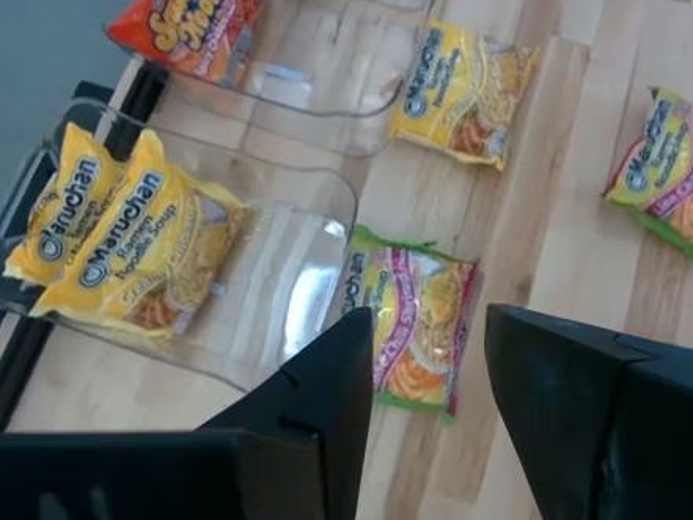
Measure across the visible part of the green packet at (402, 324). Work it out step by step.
True size ~ 13.5 cm
Edge pixels: (385, 400), (421, 244)
Size in pixels = sqrt((421 - 385)**2 + (400 - 244)**2) = 160 px
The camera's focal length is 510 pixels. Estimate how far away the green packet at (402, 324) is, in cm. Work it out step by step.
Distance = focal length * true size / size in pixels = 510 * 13.5 / 160 = 43.0 cm
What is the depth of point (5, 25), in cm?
148.6
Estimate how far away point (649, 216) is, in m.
0.447
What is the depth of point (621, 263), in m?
0.467
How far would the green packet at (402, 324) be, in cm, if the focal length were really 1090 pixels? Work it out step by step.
Distance = focal length * true size / size in pixels = 1090 * 13.5 / 160 = 92.0 cm
